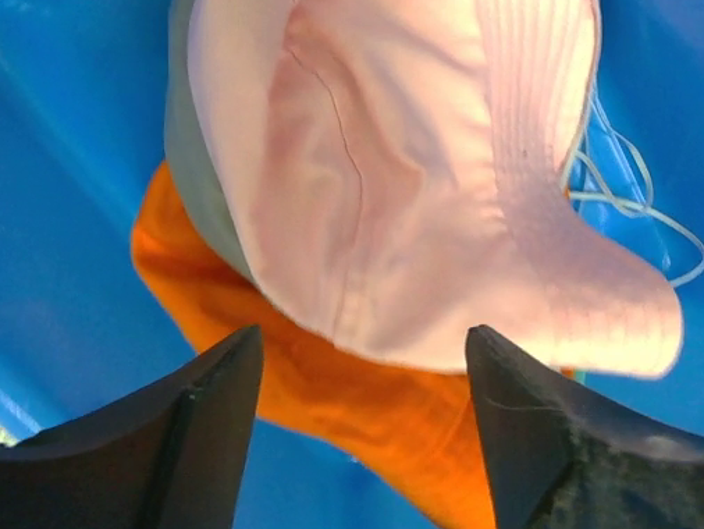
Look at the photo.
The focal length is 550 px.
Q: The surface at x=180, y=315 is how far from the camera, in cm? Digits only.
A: 22.8
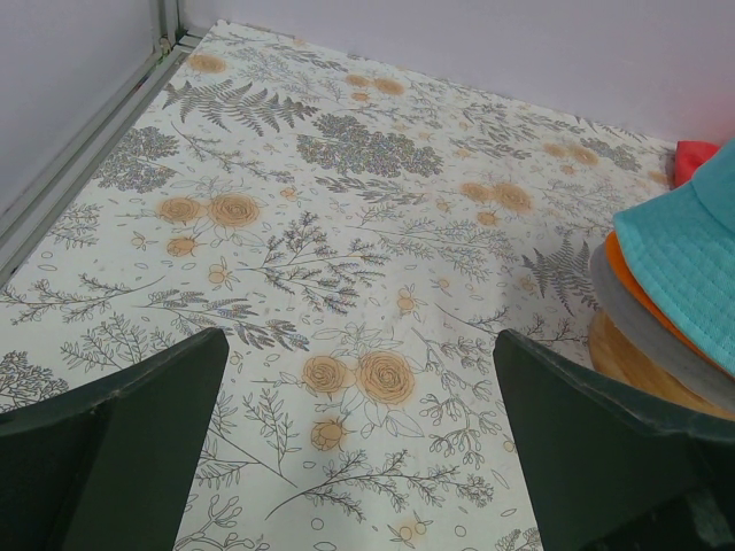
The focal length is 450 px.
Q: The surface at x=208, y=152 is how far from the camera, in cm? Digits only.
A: 39.8
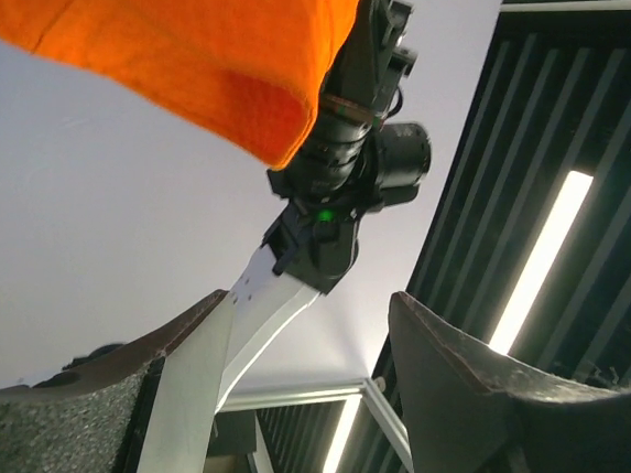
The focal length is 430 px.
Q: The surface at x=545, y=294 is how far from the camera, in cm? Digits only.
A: 194.5
